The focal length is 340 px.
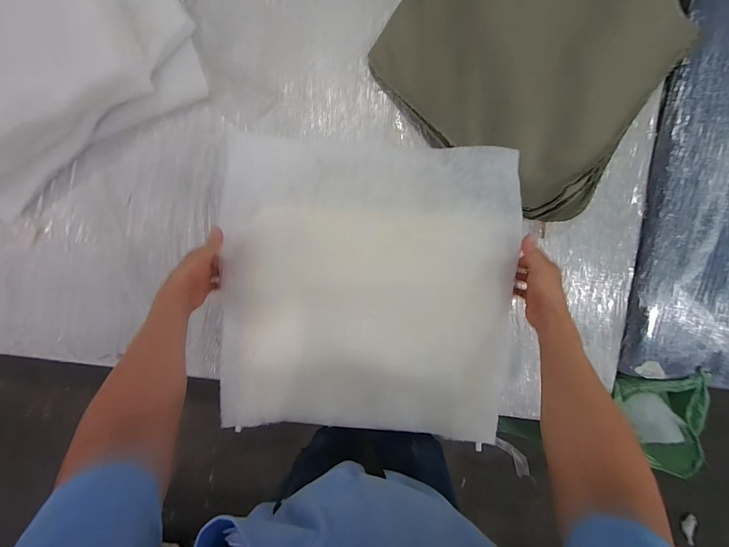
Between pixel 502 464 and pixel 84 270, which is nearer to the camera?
pixel 84 270

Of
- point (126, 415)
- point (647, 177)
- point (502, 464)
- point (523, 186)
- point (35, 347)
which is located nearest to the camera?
point (126, 415)

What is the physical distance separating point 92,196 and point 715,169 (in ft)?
3.87

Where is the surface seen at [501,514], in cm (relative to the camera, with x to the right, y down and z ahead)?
(49.9, 87.8, 122.1)

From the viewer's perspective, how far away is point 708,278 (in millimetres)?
615

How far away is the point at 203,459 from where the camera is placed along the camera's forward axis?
134.2 cm

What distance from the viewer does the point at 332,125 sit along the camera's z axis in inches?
25.55

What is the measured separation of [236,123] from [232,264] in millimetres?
280

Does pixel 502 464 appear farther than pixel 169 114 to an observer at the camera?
Yes

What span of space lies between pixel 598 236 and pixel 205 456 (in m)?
1.52

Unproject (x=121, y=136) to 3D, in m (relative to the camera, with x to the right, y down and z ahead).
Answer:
(-0.469, -0.264, 0.648)

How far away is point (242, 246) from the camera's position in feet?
1.92

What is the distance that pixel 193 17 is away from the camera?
625 mm

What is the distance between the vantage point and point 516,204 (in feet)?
1.83

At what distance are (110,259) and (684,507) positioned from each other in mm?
2097

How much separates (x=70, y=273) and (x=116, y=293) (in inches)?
3.98

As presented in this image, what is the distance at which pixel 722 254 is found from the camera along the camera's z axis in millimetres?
617

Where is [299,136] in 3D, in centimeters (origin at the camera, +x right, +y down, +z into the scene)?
(-12.6, -26.6, 65.1)

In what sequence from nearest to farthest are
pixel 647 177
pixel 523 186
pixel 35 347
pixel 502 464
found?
pixel 523 186 → pixel 647 177 → pixel 35 347 → pixel 502 464

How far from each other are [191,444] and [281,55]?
55.06 inches

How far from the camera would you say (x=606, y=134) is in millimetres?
546

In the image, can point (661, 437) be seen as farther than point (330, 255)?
Yes

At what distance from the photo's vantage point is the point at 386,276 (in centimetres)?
60.7
